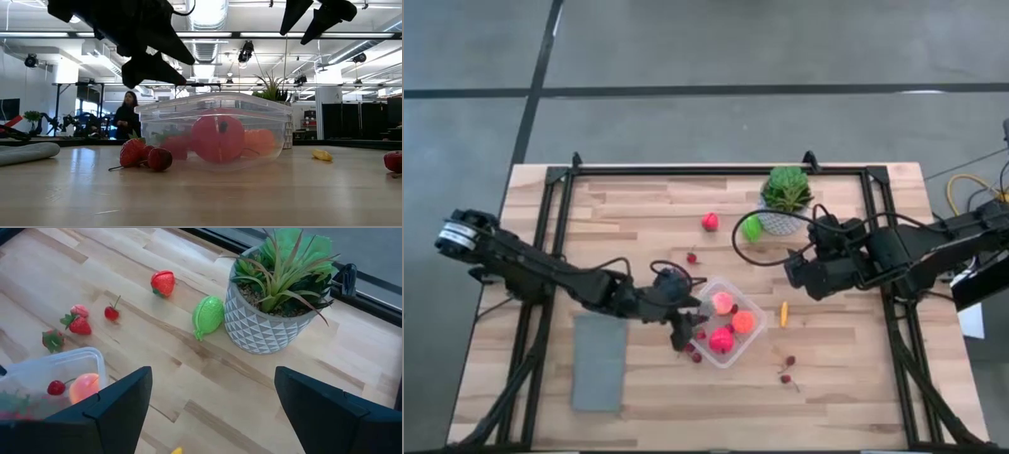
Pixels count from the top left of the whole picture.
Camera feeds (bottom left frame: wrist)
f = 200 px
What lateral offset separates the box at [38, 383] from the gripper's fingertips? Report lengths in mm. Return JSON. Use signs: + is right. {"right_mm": -273}
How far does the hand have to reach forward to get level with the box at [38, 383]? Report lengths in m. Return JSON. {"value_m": 0.184}
